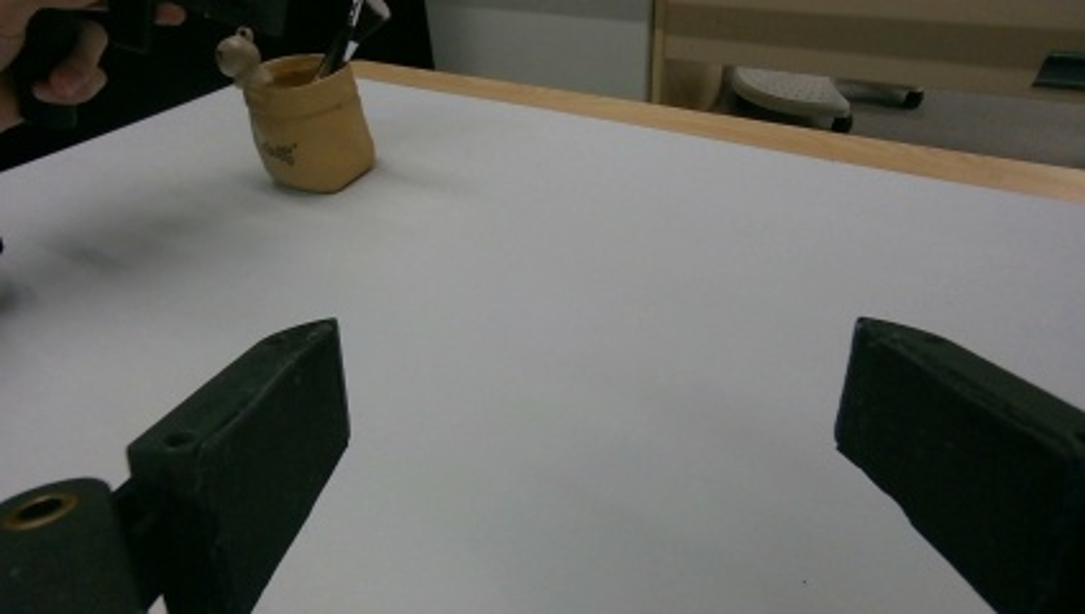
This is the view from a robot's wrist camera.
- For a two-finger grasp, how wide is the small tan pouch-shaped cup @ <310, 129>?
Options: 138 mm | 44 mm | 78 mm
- 78 mm
